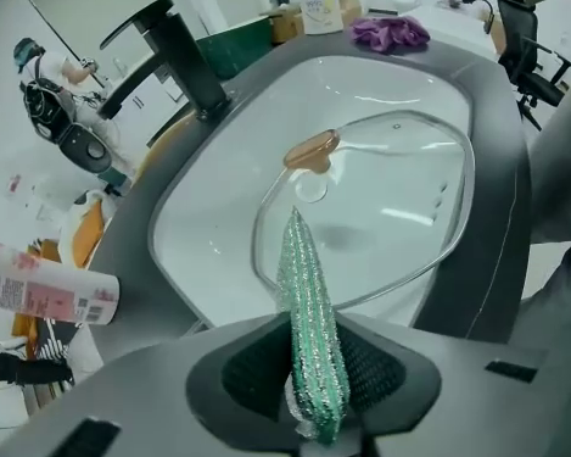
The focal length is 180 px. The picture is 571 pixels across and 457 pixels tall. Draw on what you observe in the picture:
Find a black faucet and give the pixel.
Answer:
(182, 54)

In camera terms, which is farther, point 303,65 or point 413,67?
point 303,65

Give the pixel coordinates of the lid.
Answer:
(406, 200)

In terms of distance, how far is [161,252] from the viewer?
0.659ft

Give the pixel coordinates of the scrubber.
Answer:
(312,308)

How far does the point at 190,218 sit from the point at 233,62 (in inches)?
104.01

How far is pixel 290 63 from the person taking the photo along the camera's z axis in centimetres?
27.0

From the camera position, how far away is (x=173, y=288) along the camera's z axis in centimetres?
17.4

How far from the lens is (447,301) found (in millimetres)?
99

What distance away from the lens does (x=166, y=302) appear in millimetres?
169

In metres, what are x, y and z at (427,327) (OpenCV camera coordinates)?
(0.103, 0.076, 0.104)

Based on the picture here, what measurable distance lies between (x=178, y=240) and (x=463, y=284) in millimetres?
288

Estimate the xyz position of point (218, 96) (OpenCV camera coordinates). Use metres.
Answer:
(-0.107, -0.199, 0.239)

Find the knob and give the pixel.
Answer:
(312, 150)

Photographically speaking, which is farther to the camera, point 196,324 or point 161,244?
point 161,244

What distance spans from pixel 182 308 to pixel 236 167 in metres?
0.181

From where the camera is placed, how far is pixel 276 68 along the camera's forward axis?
0.889ft

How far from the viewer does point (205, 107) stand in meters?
0.239

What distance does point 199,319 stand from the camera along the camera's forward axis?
0.156 metres

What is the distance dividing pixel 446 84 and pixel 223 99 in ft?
1.117

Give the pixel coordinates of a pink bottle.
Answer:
[28, 285]

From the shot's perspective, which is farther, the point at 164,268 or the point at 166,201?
the point at 166,201
